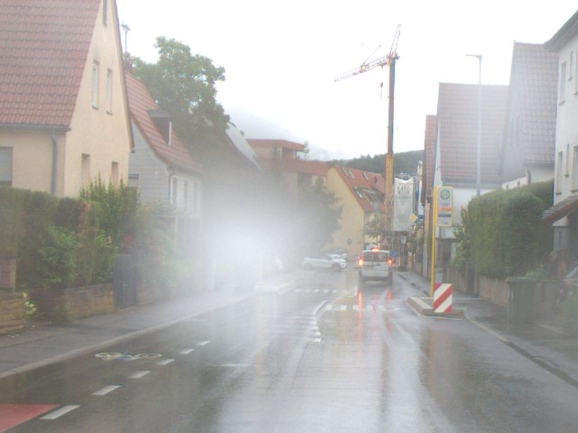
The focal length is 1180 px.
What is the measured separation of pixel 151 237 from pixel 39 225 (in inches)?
384

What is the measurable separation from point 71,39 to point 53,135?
11.0 ft

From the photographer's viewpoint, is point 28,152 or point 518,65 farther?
point 518,65

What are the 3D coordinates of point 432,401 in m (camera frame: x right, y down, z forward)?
(3.82, 4.71, 31.26)

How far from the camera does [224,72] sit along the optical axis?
6218 centimetres

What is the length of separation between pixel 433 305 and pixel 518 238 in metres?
3.08

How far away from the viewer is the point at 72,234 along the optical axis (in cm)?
2607

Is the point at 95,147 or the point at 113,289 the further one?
the point at 95,147

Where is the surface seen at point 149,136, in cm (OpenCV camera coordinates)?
(-560, -307, 4866)

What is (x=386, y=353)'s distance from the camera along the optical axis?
31.4 meters

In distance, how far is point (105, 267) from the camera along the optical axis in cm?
2882

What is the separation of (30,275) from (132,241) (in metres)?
8.93

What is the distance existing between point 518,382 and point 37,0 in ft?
57.0

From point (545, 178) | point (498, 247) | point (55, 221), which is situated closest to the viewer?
point (55, 221)

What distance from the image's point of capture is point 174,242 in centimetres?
3851

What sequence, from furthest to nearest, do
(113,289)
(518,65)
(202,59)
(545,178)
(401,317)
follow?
(202,59)
(518,65)
(545,178)
(401,317)
(113,289)

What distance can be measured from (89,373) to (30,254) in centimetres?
339

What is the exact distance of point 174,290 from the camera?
121 ft

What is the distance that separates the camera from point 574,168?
118 feet

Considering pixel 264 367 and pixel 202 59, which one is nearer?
pixel 264 367

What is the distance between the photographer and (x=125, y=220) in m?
33.2

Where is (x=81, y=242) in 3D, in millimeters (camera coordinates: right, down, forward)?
(-4443, 542, 25984)

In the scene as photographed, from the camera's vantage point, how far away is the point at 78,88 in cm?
3323
